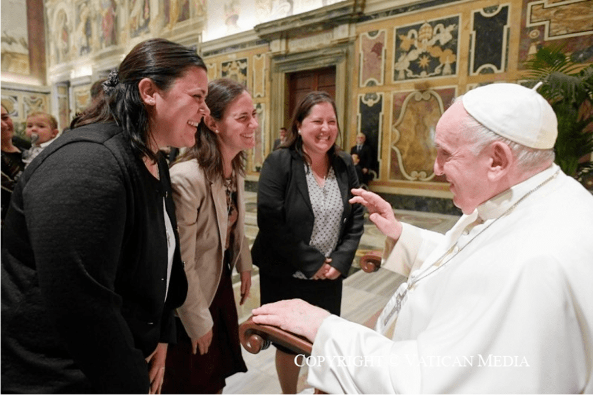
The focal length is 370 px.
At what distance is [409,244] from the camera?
1726mm

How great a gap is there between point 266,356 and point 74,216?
82.2 inches

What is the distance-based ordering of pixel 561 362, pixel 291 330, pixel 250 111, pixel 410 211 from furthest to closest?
pixel 410 211 → pixel 250 111 → pixel 291 330 → pixel 561 362

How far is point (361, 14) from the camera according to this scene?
27.1 ft

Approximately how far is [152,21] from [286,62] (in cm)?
431

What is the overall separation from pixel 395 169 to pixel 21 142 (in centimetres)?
656

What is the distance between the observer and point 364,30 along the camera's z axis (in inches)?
327

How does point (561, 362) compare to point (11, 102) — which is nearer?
point (561, 362)

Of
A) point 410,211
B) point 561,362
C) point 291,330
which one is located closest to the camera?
point 561,362

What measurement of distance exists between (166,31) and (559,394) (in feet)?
35.4

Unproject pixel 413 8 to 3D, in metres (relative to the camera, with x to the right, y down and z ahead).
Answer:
(2.39, -3.85, 7.61)

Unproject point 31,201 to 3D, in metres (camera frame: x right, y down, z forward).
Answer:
(-0.64, 0.01, 0.90)

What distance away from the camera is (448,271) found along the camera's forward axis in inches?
45.6

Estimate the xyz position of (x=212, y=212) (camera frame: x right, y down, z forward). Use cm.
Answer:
(-38, 7, 168)

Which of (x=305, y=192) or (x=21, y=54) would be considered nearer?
(x=305, y=192)

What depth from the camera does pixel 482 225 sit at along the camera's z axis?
1243 mm

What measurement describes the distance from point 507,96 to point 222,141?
3.99ft

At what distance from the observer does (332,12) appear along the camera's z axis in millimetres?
8406

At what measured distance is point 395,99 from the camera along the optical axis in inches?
316

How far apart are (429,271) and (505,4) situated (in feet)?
24.1

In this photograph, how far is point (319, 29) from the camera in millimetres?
8812

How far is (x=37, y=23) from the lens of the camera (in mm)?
16109

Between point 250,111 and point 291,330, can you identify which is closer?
point 291,330
